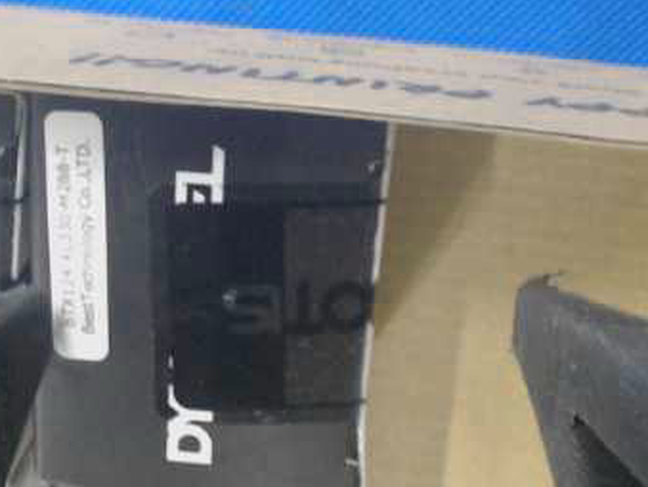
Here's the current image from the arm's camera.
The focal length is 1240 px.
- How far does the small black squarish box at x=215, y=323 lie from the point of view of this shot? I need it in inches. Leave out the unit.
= 6.5
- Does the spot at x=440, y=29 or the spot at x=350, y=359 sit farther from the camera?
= spot at x=440, y=29
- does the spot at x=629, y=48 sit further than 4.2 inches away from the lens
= Yep.
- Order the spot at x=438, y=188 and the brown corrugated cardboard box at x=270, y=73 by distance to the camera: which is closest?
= brown corrugated cardboard box at x=270, y=73
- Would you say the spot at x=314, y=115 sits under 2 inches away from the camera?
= Nope.
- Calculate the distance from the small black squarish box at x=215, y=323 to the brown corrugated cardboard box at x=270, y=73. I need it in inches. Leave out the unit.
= 1.3
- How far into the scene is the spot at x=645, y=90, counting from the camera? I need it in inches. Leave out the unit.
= 7.2
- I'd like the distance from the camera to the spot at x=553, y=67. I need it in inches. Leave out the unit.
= 7.7
